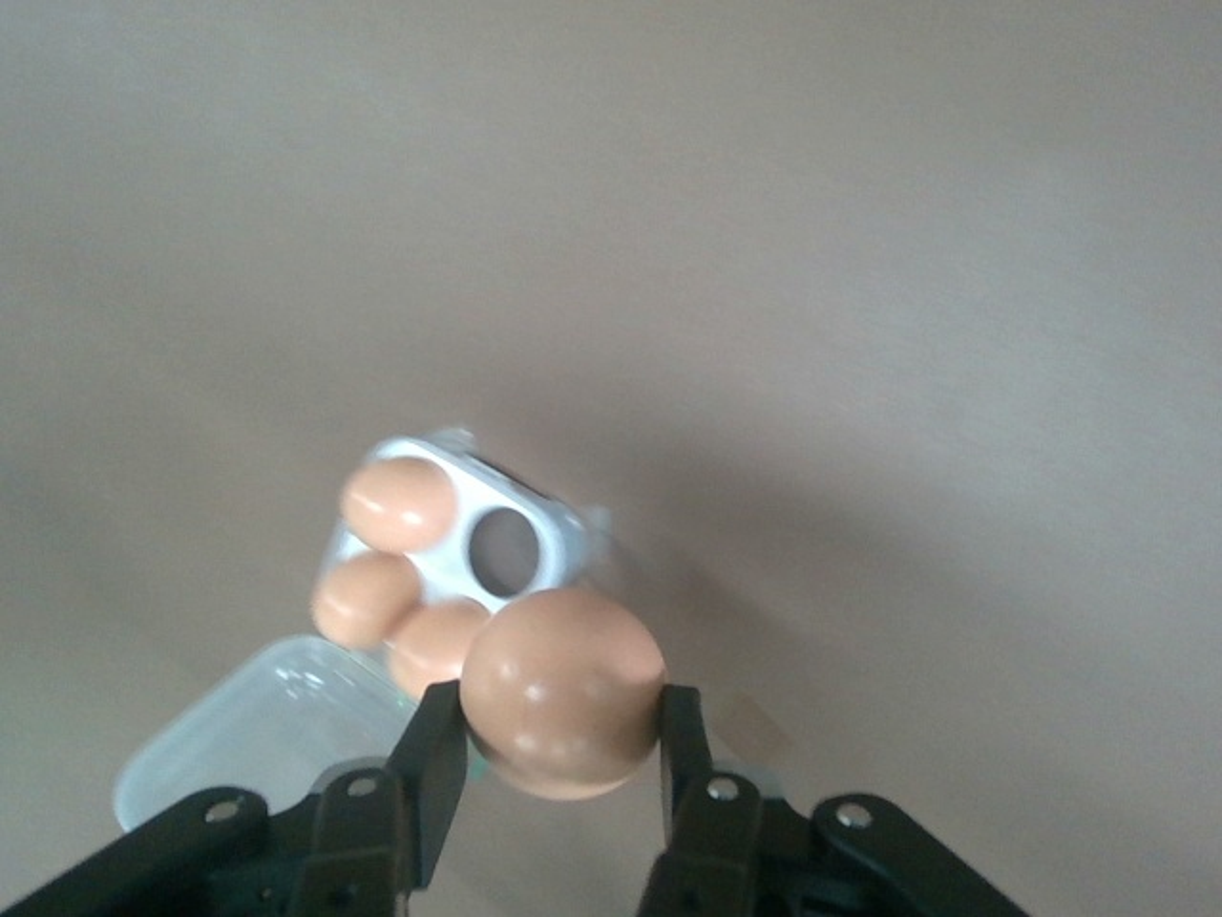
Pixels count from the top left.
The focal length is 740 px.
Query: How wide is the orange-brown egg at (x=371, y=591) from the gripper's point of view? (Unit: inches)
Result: About 1.8 in.
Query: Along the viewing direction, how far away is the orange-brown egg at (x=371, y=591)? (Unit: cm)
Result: About 30.4 cm.
